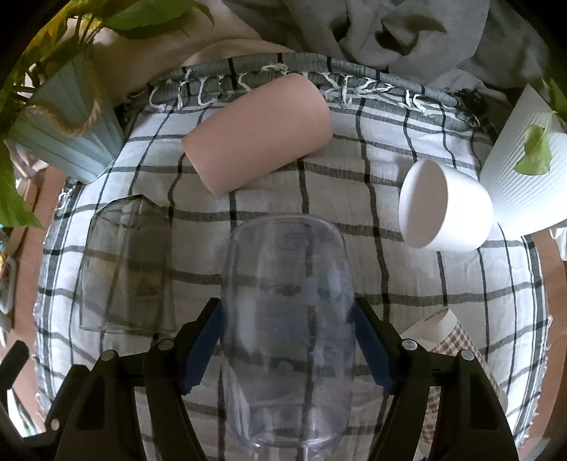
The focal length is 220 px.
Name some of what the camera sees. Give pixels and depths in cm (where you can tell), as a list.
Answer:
- ribbed white pot (509, 183)
- pink cup (259, 134): 13.7 cm
- white cup (443, 205): 10.7 cm
- clear plastic cup (287, 301)
- smoky glass tumbler (128, 266)

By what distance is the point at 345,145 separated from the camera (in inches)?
7.67

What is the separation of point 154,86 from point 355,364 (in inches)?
15.51

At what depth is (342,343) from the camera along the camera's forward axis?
3.48 inches

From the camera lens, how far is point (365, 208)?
0.171 metres

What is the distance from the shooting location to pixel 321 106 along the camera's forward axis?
0.135 meters

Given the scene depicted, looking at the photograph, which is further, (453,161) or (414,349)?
(453,161)

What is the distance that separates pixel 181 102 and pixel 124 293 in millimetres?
246

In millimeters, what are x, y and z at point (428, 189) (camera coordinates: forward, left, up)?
(125, -99, 38)

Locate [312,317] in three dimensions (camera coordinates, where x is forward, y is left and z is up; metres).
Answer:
(0.090, -0.011, -0.032)

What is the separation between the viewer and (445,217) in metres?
0.106

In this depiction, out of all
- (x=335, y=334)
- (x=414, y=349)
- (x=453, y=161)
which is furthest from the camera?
(x=453, y=161)

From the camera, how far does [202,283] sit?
15.1cm

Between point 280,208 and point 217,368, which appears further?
point 280,208

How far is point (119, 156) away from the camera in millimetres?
208

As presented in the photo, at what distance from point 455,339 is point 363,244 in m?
0.098

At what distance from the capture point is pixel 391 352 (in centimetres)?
6.7

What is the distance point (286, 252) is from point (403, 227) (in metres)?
0.117
